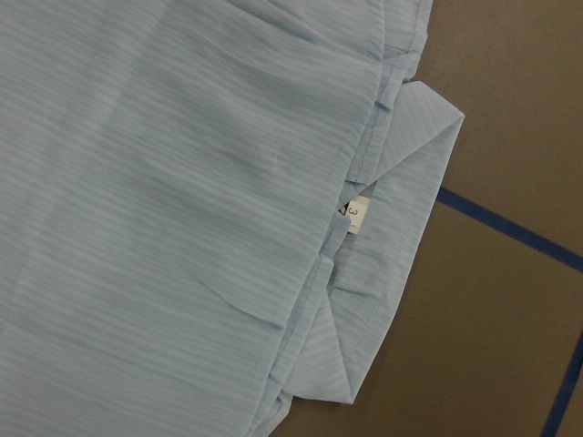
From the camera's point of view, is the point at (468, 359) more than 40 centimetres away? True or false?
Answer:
False.
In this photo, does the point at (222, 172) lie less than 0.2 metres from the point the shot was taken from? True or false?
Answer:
False.
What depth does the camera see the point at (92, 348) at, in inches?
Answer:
9.7 inches.
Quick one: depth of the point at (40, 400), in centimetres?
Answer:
24.4 centimetres.
